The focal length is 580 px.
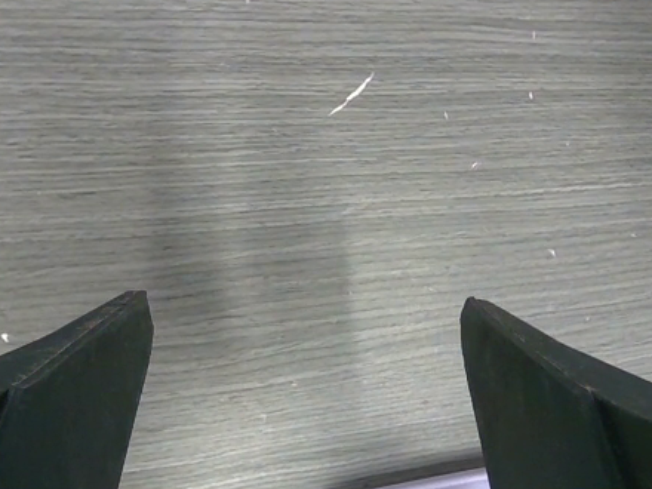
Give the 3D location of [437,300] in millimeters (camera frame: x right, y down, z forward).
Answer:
(47, 23, 246)

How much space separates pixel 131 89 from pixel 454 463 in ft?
0.66

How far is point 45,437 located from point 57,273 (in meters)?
0.13

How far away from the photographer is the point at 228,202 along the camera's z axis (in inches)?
8.79

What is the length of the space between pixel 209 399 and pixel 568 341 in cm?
16.0

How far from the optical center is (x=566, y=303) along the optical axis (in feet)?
0.86

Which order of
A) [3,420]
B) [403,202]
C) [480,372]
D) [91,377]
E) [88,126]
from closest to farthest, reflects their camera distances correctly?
[3,420], [91,377], [480,372], [88,126], [403,202]

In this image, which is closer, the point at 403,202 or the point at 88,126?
the point at 88,126

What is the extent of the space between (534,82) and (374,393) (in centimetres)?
15.3

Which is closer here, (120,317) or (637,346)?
(120,317)

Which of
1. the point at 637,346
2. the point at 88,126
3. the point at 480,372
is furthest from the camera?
the point at 637,346

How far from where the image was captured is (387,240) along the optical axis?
0.24 m

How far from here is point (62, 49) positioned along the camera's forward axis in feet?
0.68

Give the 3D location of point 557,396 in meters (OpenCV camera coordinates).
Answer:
(0.037, 0.024, 0.092)

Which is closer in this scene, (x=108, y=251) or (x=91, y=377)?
(x=91, y=377)

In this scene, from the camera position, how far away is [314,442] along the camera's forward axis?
0.761ft

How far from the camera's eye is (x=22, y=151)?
204 mm

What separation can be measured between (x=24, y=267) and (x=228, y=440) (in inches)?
3.90

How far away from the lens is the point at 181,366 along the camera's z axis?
0.717 feet

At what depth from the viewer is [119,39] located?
0.21m

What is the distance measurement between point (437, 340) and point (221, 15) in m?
0.16

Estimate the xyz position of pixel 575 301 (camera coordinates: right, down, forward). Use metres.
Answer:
(0.113, 0.026, 0.264)

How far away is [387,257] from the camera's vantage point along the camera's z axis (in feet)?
0.79
